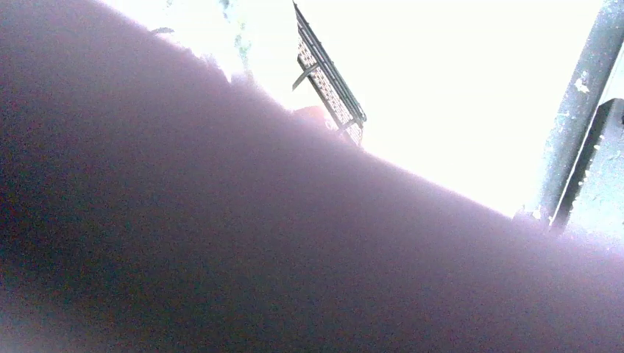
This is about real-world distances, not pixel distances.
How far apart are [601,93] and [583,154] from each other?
0.202 ft

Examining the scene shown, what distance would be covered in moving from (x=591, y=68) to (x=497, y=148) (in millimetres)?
120

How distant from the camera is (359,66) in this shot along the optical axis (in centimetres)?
31.2

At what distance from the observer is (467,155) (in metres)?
0.296

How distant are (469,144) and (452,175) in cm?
3.3

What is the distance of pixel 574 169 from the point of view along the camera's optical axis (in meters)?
0.292

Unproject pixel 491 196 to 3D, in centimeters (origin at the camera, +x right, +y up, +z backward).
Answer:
(16.1, -1.9, -29.1)

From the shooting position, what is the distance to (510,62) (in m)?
0.300

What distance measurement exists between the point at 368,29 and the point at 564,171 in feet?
0.753

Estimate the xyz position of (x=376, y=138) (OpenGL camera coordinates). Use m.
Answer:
(0.057, 0.036, -0.304)

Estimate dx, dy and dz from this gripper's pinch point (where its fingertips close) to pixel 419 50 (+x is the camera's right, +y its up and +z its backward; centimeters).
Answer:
(9.9, 14.2, -15.9)

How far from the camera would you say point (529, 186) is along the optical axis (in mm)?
292

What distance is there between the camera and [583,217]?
0.279 m

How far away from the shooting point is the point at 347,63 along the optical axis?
0.313m

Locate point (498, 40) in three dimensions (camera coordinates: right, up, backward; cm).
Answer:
(17.4, 13.1, -30.2)

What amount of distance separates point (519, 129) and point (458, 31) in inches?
4.32

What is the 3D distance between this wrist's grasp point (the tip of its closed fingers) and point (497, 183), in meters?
0.219

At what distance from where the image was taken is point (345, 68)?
31.3cm

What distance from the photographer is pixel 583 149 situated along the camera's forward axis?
0.958ft

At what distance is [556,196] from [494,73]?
0.129 metres
